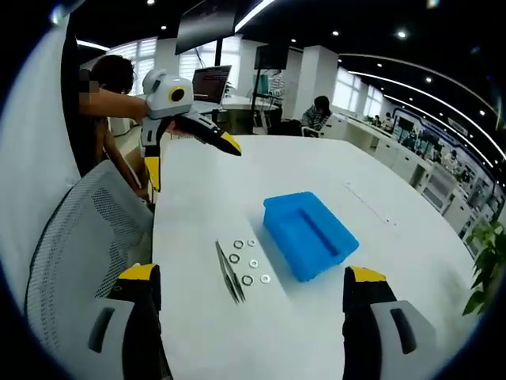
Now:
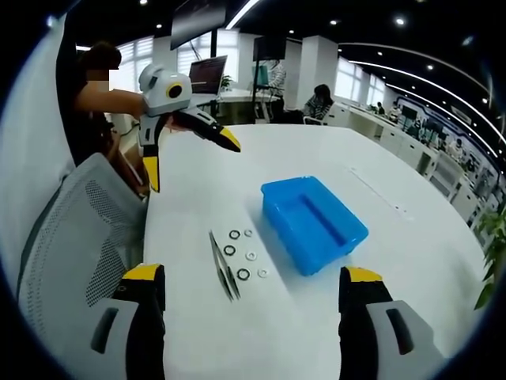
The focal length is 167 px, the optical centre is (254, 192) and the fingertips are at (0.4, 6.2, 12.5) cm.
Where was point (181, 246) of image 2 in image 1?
[189, 254]
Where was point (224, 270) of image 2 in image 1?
[230, 276]
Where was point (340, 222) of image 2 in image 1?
[333, 234]
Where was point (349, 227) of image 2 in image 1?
[341, 239]
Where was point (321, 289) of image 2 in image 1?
[317, 294]
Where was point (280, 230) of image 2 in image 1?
[279, 241]
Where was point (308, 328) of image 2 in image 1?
[306, 328]
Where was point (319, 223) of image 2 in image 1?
[314, 235]
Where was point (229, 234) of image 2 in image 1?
[234, 244]
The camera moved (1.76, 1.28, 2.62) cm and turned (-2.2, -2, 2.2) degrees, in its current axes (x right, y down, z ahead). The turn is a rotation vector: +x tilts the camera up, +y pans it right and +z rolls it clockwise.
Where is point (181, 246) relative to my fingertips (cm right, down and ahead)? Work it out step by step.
Same point in image 1: (189, 254)
Lens distortion: large, but it has little effect on this depth
Without the rotation = (189, 254) rotated by (2.2, 2, -2.2) degrees = (199, 248)
Shift in x = 199 - 181 = 18 px
Pixels from centre = 199 - 254 = -55 px
Depth = (focal length * move right - pixels from centre * move ahead) / shift = (167 * 1.76 - (-55) * 2.62) / 18 = (293.92 - (-144.1)) / 18 = 438.02 / 18 = 24.3 cm
Right of the camera: about -11.8 cm
Down from the camera: about 8.7 cm
Offset = (right, down, depth) - fingertips = (-11.8, 8.7, 24.3) - (0.4, 6.2, 12.5) = (-12.2, 2.5, 11.8) cm
Between the fingers? no
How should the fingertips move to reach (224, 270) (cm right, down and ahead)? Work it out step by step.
Same point in image 1: (230, 276)
Lens distortion: too large to triangulate
Depth: about 21.6 cm
Right of the camera: about -4.3 cm
Down from the camera: about 10.9 cm
Offset = (right, down, depth) - fingertips = (-4.3, 10.9, 21.6) - (0.4, 6.2, 12.5) = (-4.7, 4.7, 9.1) cm
Between the fingers? no
